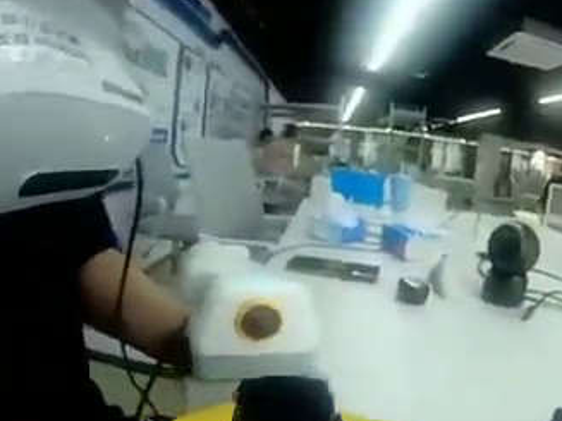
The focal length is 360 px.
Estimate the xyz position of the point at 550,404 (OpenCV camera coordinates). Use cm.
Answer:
(26.6, 18.9, 24.7)

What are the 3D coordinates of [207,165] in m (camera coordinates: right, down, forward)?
(-0.279, -0.170, 1.350)

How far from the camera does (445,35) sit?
10.920 feet

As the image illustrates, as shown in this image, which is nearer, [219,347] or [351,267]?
[219,347]

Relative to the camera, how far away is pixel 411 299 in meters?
0.51

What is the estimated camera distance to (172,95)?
101.03 inches

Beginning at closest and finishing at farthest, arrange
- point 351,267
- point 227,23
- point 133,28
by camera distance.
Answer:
1. point 351,267
2. point 133,28
3. point 227,23

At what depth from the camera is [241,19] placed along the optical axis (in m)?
3.54

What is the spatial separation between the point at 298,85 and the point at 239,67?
1.59 meters

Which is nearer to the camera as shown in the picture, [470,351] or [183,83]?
[470,351]

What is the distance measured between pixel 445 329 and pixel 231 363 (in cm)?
35.2

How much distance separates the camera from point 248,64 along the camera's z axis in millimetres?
4334

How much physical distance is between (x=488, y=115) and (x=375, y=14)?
2.33 meters

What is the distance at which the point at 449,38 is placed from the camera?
11.109ft

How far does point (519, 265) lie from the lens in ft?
1.57

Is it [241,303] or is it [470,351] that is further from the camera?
[470,351]

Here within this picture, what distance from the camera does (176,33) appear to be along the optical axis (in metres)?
2.45

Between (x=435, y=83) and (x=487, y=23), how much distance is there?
1.96 metres

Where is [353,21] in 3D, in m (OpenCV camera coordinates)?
(0.743, -2.055, 3.497)

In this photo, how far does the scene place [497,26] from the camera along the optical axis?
2780mm

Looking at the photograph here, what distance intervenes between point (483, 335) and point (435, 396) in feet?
0.54

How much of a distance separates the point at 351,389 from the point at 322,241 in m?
0.55

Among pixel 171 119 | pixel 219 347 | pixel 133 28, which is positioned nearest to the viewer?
pixel 219 347
